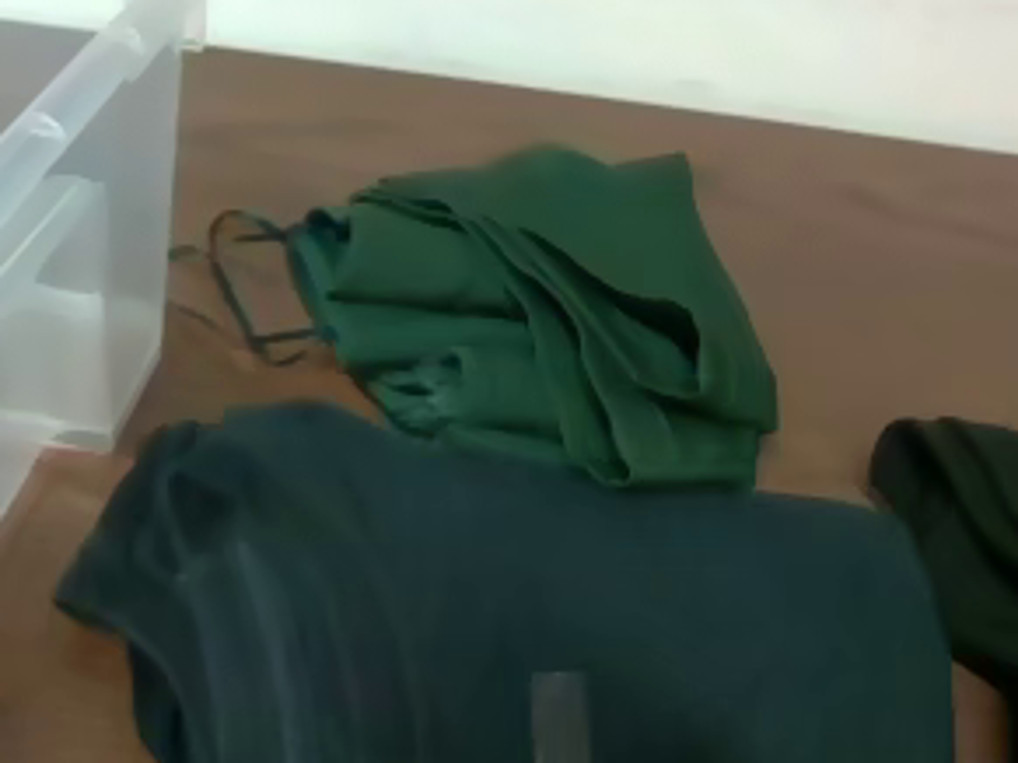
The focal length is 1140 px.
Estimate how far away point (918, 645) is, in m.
0.270
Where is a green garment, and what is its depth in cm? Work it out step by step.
Location: (519, 299)
Edges: (310, 309), (748, 321)
Apparent span = √((748 − 310)² + (321 − 309)²) = 438 px
Actual span ≈ 13.7 cm
Depth = focal length × actual span ÷ apparent span = 1140 × 13.7 ÷ 438 = 35.7 cm
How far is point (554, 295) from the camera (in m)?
0.345
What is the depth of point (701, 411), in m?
0.330
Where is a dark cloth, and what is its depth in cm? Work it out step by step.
Location: (620, 677)
Edges: (68, 575), (948, 741)
Apparent span = √((948 − 68)² + (741 − 575)²) = 896 px
Actual span ≈ 21.5 cm
Depth = focal length × actual span ÷ apparent span = 1140 × 21.5 ÷ 896 = 27.4 cm
